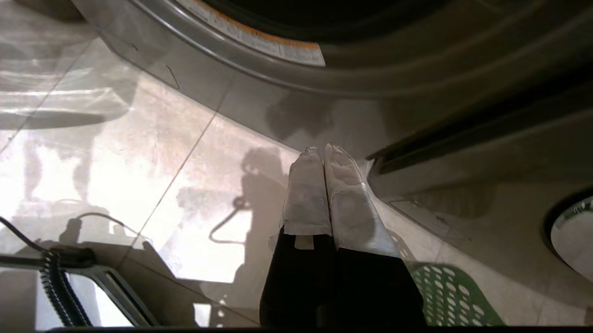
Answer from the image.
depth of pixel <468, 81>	11.8 in
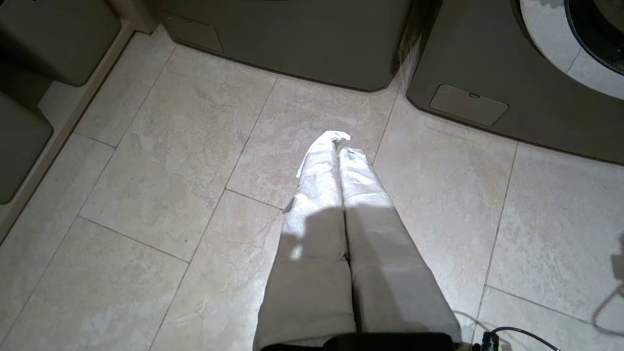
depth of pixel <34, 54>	35.3 in
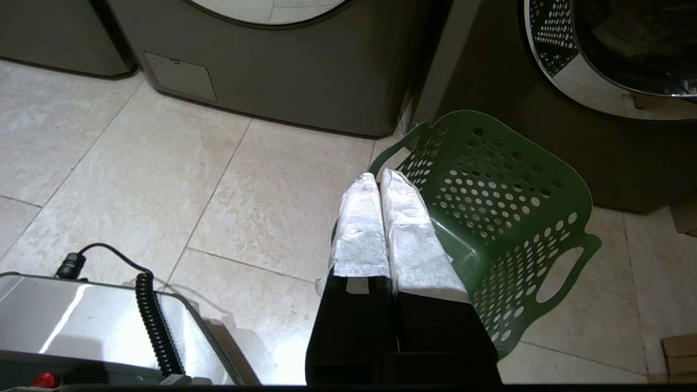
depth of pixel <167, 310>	19.3 in
